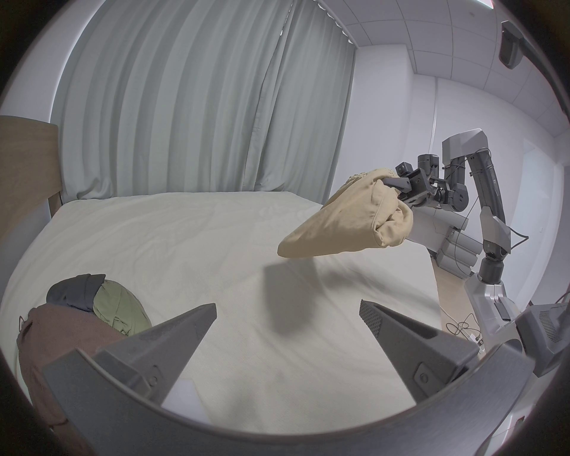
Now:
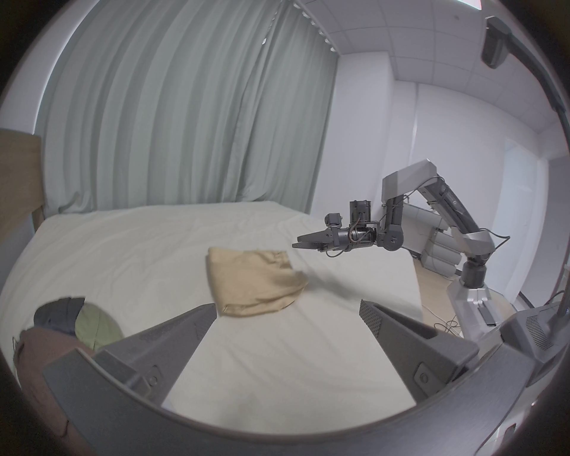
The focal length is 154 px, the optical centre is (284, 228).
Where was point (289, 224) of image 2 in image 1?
[308, 214]
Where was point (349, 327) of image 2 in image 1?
hidden
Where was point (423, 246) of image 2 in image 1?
[439, 245]
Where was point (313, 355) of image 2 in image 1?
[338, 339]
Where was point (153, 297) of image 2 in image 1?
[176, 277]
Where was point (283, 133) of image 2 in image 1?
[302, 124]
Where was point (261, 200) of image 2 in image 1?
[279, 190]
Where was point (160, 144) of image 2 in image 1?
[180, 132]
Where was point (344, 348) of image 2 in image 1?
[368, 334]
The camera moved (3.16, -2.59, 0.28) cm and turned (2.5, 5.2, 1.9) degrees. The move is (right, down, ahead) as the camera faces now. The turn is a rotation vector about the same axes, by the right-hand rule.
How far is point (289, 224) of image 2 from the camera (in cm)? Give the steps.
Same point in image 1: (308, 214)
Lens distortion: small
Corrected for the turn = (308, 214) rotated by (-2.5, -5.2, -1.9) degrees = (293, 220)
Parallax in x = 293 - 289 = 4 px, too small to triangulate
Estimated depth ~ 100.3 cm
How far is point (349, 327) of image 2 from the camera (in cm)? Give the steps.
Same point in image 1: hidden, so can't triangulate
Estimated depth ~ 31.7 cm
